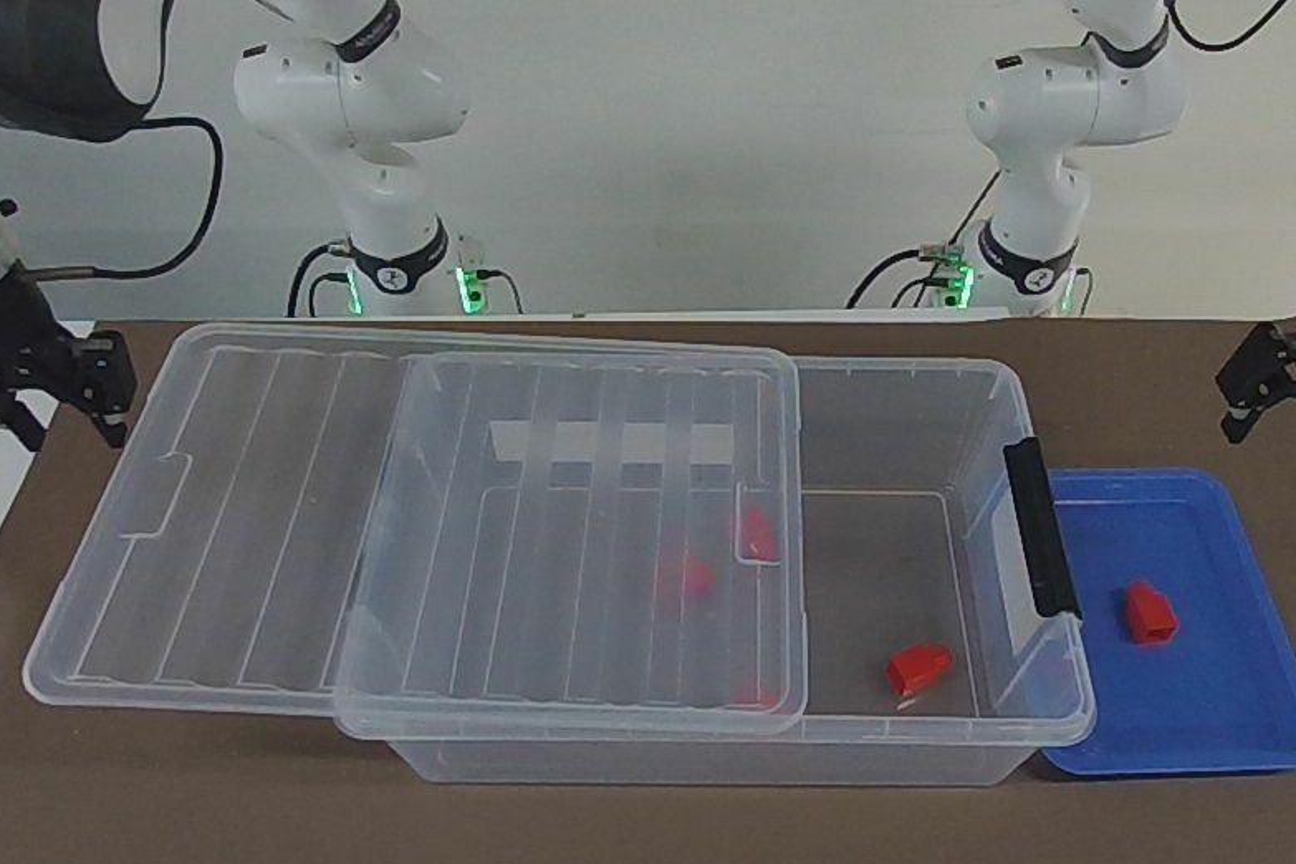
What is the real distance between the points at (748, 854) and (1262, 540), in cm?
63.2
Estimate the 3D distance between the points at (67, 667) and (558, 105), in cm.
124.1
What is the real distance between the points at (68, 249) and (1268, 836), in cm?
209.0
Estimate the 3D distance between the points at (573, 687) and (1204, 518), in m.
0.70
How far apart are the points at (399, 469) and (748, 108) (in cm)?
109.3
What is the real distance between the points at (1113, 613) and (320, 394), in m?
0.79
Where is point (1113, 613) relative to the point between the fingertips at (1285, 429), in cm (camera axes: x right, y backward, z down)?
-3.8, -23.8, 16.2
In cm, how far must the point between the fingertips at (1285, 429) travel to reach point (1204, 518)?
31.8
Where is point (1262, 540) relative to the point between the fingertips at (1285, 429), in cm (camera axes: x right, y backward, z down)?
13.8, -29.0, 9.1
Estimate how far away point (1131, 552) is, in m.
1.05
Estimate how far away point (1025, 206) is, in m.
1.23
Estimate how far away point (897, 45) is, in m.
1.62
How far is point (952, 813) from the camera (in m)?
0.90
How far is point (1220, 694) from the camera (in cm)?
96.4
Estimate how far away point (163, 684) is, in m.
0.75
